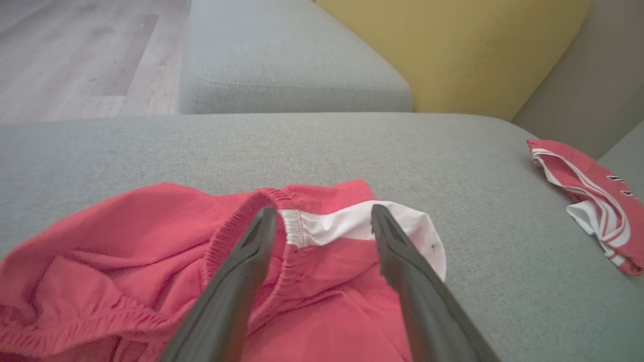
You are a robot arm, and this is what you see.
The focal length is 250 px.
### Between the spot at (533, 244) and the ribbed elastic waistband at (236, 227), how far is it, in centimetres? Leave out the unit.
29.7

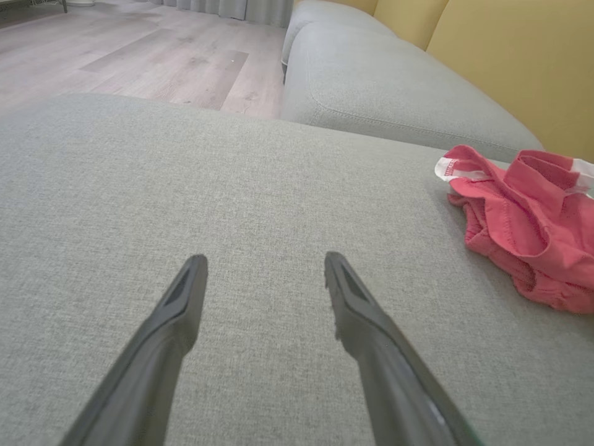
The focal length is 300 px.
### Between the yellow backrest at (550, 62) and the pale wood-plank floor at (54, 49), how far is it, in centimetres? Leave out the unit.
219.6

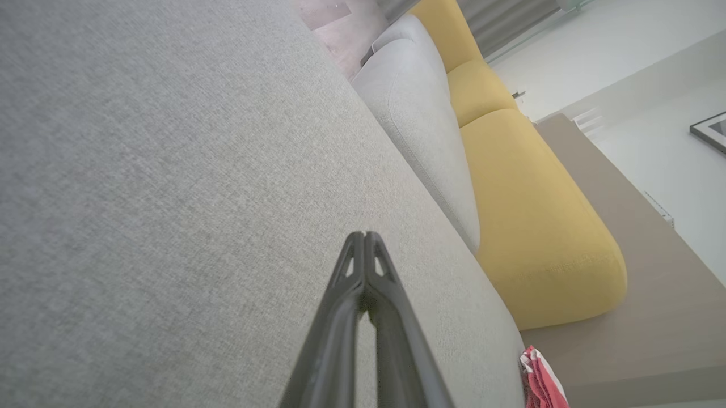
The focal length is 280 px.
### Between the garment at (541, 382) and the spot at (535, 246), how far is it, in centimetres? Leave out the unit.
45.4

